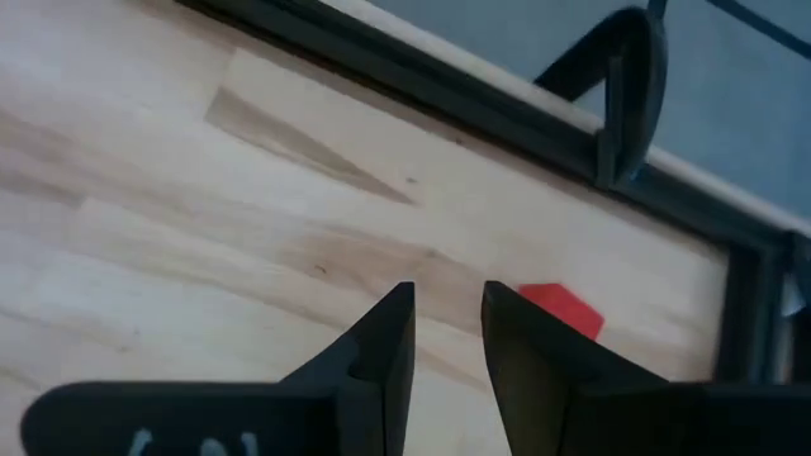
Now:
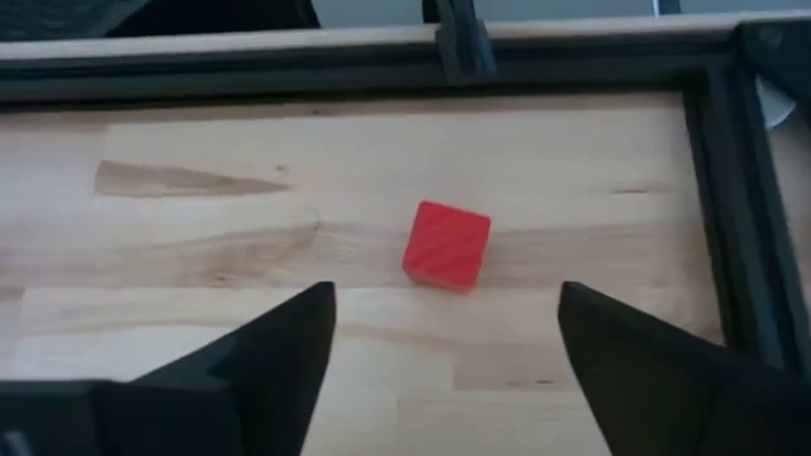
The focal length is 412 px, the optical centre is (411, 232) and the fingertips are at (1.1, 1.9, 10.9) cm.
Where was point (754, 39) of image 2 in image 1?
[799, 248]
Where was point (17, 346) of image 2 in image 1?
[58, 260]
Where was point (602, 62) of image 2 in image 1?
[696, 210]
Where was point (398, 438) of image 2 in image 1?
out of view
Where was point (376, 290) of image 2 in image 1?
[462, 332]
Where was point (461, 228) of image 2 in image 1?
[586, 320]
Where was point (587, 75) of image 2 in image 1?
[682, 216]
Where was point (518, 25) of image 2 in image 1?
[657, 154]
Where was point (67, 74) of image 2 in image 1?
out of view
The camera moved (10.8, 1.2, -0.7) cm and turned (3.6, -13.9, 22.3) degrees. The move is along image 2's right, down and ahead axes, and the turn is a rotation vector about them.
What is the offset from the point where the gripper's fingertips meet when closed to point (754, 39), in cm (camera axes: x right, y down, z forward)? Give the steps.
Same point in image 1: (799, 248)
Lens distortion: small
Corrected for the turn = (799, 248) rotated by (-3.6, 13.9, -22.3) degrees = (1013, 63)
Disparity in x = 1013 − 754 = 259 px
Pixels from centre = 1013 − 411 = 602 px
Depth = (focal length × move right − pixels from centre × move ahead) ÷ disparity = (412 × 10.8 − 602 × (-0.7)) ÷ 259 = (4449.6 − (-421.4)) ÷ 259 = 4871 ÷ 259 = 18.8 cm
Right of the camera ≈ 15.9 cm
Down from the camera ≈ -8.9 cm
Offset = (right, down, depth) − fingertips = (15.9, -8.9, 18.8) − (1.1, 1.9, 10.9) = (14.8, -10.8, 7.9) cm
Is that point where the fingertips would close? no
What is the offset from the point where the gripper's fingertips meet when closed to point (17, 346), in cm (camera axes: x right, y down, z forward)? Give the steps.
Same point in image 1: (58, 260)
Lens distortion: small
Corrected for the turn = (58, 260) rotated by (-3.6, 13.9, -22.3) degrees = (233, 377)
Disparity in x = 233 − 17 = 216 px
Pixels from centre = 233 − 411 = -178 px
Depth = (focal length × move right − pixels from centre × move ahead) ÷ disparity = (412 × 10.8 − (-178) × (-0.7)) ÷ 216 = (4449.6 − 124.6) ÷ 216 = 4325 ÷ 216 = 20.0 cm
Right of the camera ≈ -19.4 cm
Down from the camera ≈ 5.6 cm
Offset = (right, down, depth) − fingertips = (-19.4, 5.6, 20.0) − (1.1, 1.9, 10.9) = (-20.5, 3.7, 9.1) cm
Is that point where the fingertips would close? no
